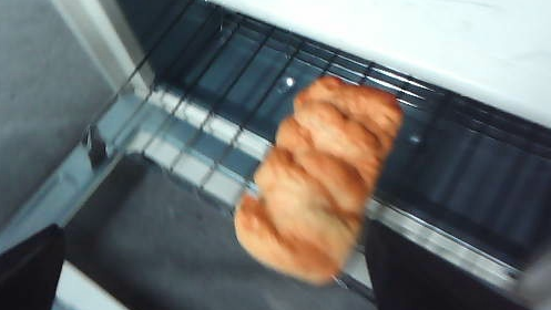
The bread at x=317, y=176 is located 4.5 in from the end effector's fingertips.
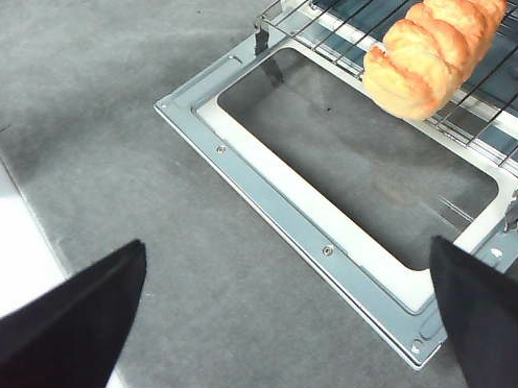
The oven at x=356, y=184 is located 10.2 in from the end effector's fingertips.
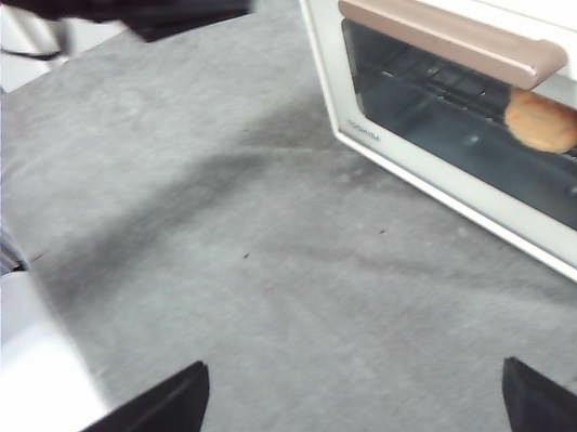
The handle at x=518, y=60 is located 6.8 in from the end effector's fingertips.
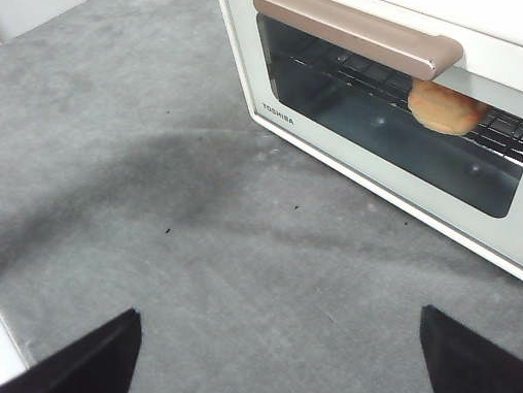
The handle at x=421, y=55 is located 6.6 in from the end effector's fingertips.
